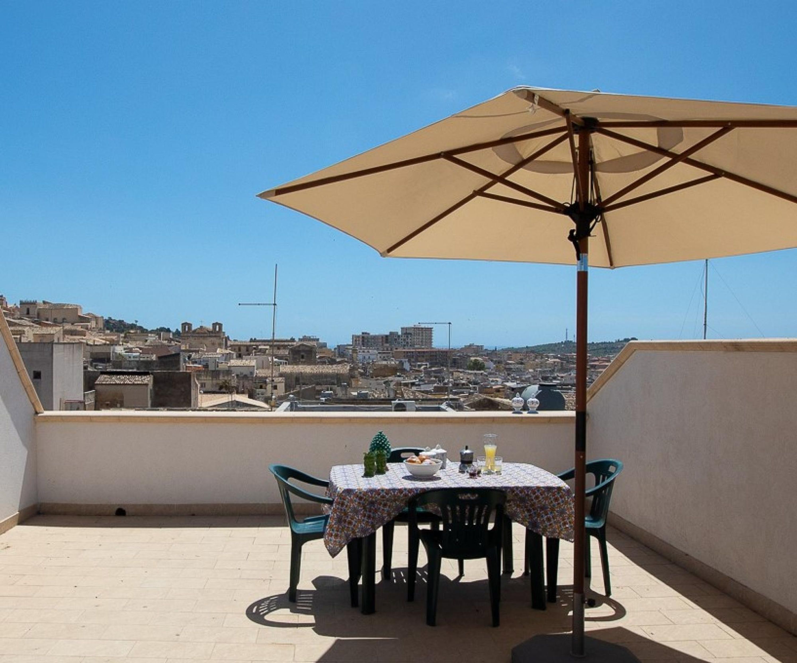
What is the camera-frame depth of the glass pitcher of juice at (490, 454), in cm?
417.2
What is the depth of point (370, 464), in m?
4.035
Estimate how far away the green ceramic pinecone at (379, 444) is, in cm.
423.8
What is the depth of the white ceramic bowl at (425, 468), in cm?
392.4
